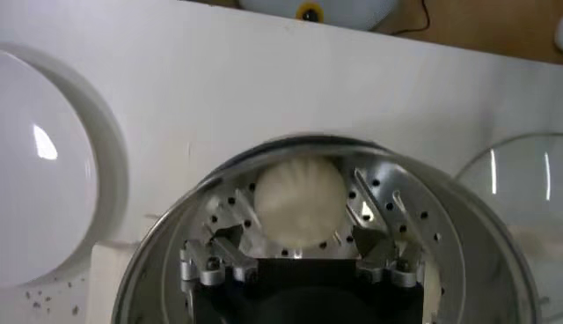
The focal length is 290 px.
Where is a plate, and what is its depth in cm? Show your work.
Position in the image: (47, 166)
Endpoints: (49, 82), (49, 272)
Size in the image = 272 − 82 = 190 px
Real size ≈ 25.2 cm
Distance from the camera = focal length × real size ÷ size in the image = 290 × 25.2 ÷ 190 = 38.5 cm
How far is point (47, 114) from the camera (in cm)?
37.2
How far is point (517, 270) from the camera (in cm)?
19.6
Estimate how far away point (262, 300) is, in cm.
13.1
